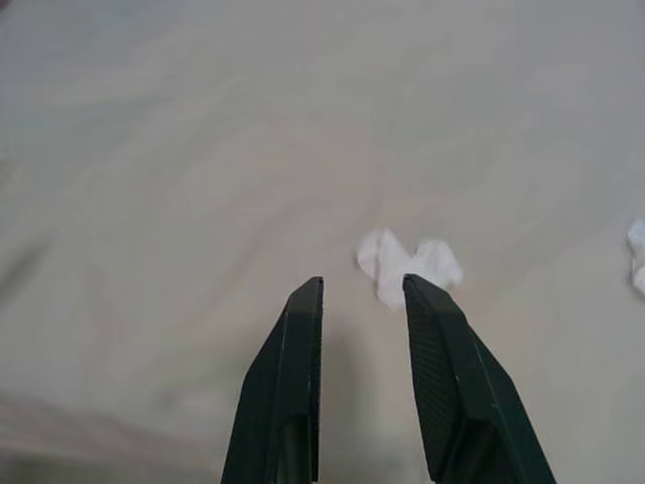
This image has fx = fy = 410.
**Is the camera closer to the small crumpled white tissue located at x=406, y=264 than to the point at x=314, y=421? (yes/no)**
No

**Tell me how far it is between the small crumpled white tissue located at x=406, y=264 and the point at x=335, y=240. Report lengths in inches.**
2.2in

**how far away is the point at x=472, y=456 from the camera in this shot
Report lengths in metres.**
Approximately 0.068m.

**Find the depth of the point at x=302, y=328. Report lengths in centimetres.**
8.1cm.

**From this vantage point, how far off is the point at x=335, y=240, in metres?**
I'd say 0.313m.

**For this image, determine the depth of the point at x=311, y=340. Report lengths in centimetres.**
7.8cm.

